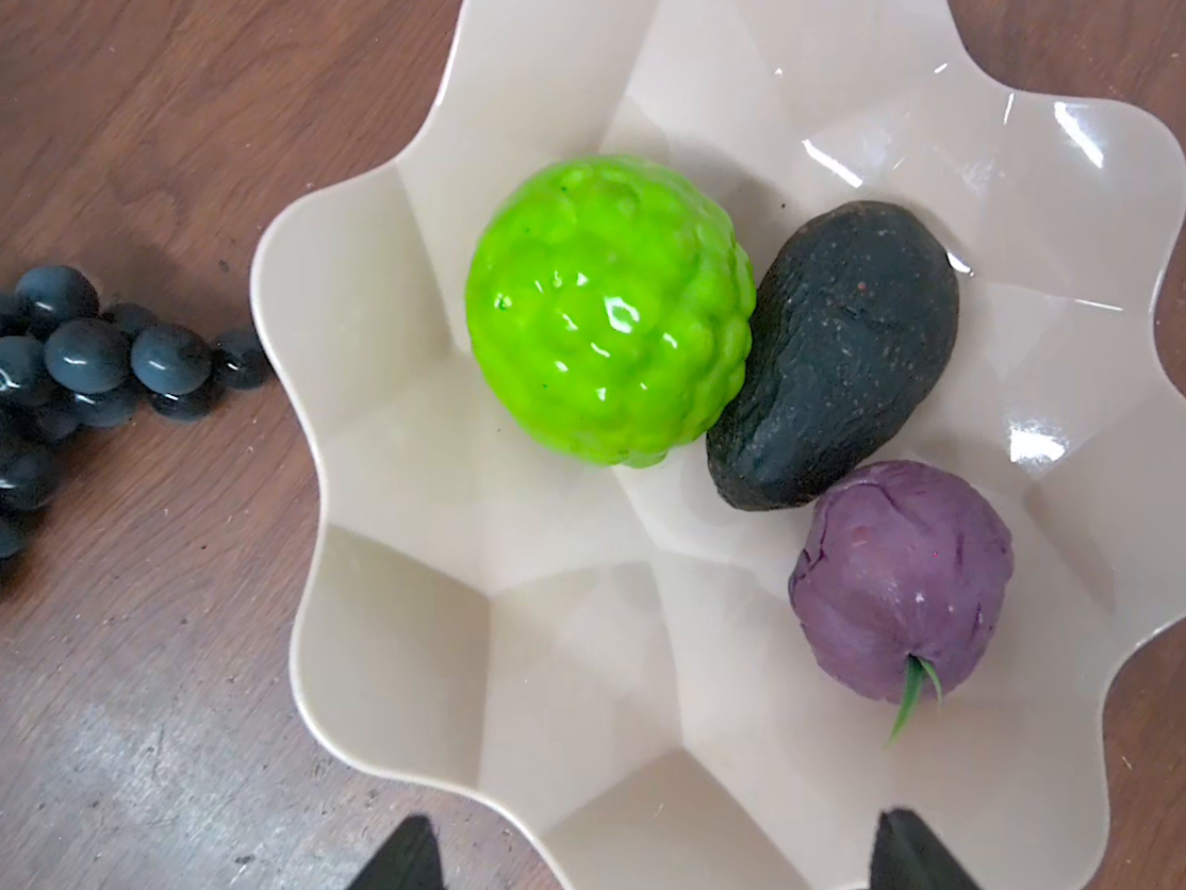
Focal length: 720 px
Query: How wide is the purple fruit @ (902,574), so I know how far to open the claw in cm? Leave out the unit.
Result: 5.7
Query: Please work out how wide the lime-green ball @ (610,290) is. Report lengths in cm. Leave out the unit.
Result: 6.9
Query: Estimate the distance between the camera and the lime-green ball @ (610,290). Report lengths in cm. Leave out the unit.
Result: 16.3
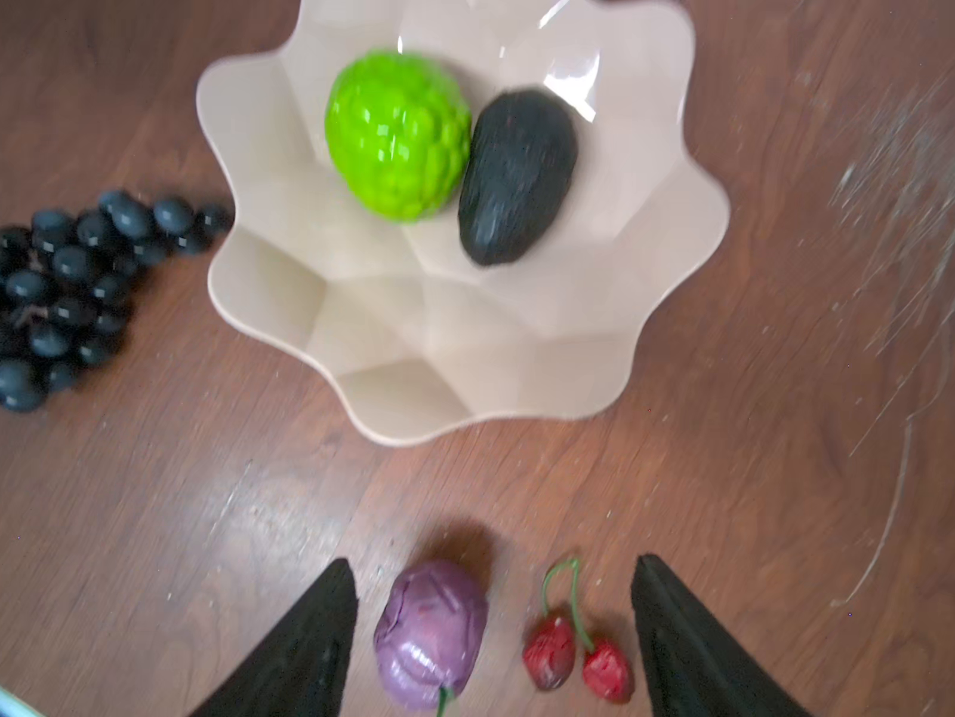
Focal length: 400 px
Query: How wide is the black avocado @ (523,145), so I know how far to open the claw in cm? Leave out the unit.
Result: 5.4
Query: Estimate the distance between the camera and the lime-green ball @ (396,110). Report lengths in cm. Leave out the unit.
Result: 18.2
